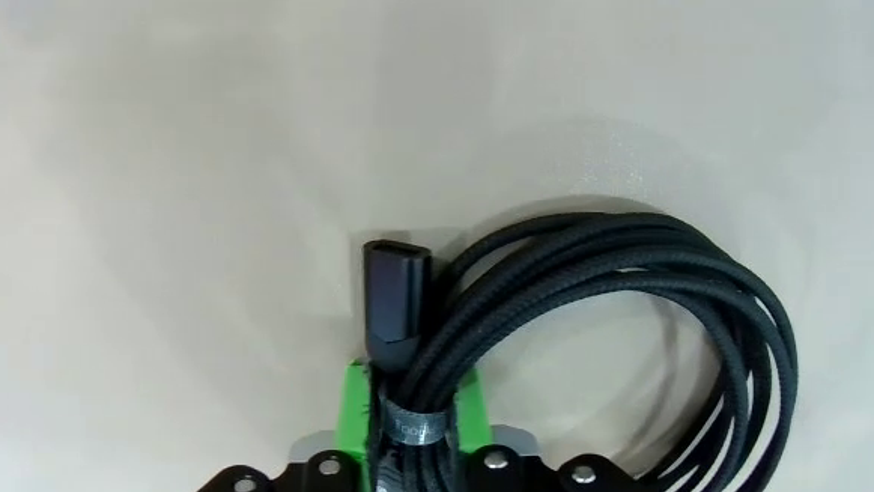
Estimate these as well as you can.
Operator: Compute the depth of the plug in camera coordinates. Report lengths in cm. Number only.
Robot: 12.7
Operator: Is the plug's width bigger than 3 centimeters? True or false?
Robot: False.
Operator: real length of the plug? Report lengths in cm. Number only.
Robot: 3.2
